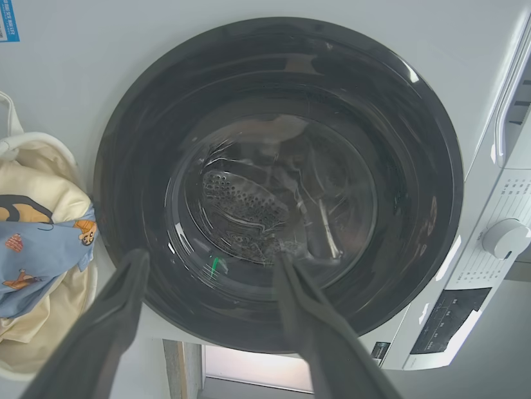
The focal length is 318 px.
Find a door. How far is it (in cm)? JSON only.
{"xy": [131, 161], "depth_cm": 43.1}
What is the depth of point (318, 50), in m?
0.334
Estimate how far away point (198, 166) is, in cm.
47.5
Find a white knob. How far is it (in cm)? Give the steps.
Location: (506, 239)
Endpoints: (493, 256), (519, 221)
Apparent size = √((519 − 493)² + (256 − 221)²) = 44 px
Physical size ≈ 5.7 cm
Distance from the camera = focal length × physical size ÷ apparent size = 318 × 5.7 ÷ 44 = 41.2 cm
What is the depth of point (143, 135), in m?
0.412
